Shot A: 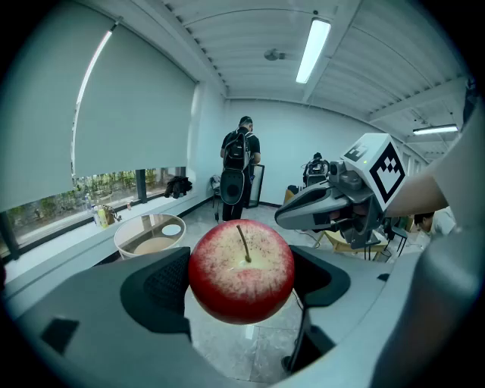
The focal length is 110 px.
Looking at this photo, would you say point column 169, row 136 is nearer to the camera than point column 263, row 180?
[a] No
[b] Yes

[b]

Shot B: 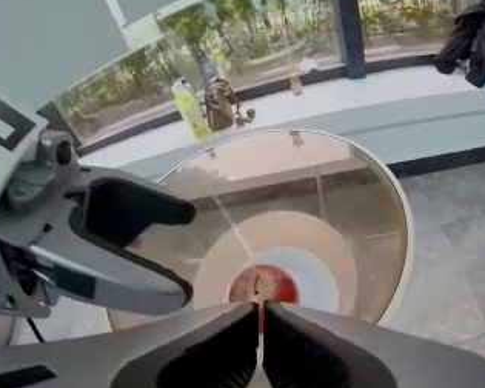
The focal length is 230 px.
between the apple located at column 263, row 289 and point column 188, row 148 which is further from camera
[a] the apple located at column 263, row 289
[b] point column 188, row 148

[b]

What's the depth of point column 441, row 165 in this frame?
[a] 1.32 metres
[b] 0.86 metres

[b]

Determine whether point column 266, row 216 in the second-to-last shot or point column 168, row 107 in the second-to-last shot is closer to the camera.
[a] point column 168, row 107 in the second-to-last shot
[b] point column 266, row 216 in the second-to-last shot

[a]

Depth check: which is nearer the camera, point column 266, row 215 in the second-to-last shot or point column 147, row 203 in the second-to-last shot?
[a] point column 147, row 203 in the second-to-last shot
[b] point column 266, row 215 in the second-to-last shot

[a]

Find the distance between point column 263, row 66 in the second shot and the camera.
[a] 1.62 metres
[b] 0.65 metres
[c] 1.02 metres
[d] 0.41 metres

[c]

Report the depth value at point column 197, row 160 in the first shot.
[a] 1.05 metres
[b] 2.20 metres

[b]

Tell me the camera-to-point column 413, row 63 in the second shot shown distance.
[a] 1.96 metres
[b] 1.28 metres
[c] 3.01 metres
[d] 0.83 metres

[d]

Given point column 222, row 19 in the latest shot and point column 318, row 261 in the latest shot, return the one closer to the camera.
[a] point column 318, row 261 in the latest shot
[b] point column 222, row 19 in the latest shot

[a]

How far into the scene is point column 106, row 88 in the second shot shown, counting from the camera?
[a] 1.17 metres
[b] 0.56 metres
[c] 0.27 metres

[a]

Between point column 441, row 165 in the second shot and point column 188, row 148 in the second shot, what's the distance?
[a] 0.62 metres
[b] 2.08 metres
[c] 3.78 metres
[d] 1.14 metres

[d]

